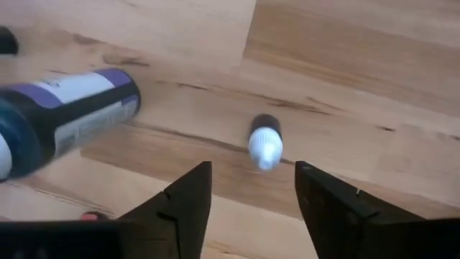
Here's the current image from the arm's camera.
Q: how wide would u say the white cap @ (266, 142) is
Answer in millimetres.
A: 17 mm wide.
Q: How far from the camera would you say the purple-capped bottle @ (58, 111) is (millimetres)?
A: The purple-capped bottle @ (58, 111) sits about 92 mm away.
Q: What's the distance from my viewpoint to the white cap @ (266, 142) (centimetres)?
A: That's 11.8 cm.
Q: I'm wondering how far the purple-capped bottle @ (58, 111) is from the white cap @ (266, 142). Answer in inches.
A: Somewhere around 3.6 in.
